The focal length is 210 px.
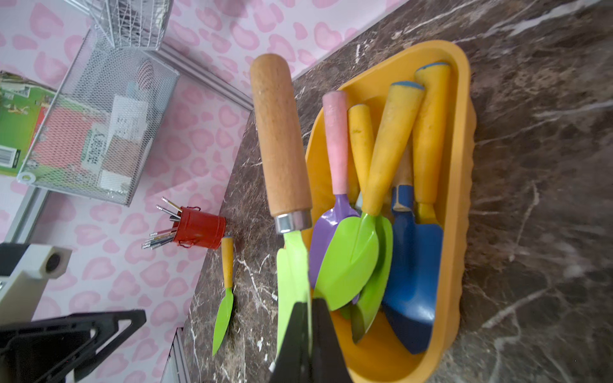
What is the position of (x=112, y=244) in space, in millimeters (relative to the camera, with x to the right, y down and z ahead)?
(-523, 133, 584)

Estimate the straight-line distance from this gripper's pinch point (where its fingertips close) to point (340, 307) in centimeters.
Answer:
11.5

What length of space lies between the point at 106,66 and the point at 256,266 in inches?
22.00

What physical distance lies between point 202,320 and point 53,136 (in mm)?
506

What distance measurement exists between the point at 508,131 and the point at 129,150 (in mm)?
664

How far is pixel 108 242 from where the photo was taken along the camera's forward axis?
580 mm

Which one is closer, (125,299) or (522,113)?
(522,113)

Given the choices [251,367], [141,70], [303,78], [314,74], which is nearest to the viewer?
[251,367]

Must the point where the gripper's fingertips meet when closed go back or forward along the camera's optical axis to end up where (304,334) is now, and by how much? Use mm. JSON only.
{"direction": "back", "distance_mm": 22}

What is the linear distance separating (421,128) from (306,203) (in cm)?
12.7

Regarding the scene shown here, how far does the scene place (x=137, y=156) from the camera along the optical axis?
511mm

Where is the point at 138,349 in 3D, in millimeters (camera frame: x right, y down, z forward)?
(-484, 428, 623)

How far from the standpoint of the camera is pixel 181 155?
0.670 metres

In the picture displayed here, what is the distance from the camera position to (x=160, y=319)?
2.143 ft

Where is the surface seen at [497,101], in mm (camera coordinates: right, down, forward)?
(164, -72, 182)

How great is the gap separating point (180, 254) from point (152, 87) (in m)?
0.449

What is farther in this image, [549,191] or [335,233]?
[335,233]

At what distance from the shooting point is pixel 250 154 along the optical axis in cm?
62.0

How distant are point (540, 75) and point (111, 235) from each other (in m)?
0.843

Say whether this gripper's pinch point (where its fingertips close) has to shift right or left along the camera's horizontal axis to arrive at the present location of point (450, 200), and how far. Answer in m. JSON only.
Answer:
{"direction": "right", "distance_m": 0.087}

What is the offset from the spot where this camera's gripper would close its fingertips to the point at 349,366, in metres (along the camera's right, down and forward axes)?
(0.031, 0.062, 0.053)

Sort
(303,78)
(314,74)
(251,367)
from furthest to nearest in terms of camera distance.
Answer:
(303,78)
(314,74)
(251,367)

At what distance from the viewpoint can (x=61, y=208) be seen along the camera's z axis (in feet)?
1.729

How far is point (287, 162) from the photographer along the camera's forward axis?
0.103 m

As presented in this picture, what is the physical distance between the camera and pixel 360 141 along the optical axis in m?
0.219

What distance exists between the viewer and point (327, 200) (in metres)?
0.267

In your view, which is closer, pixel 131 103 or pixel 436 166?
pixel 436 166
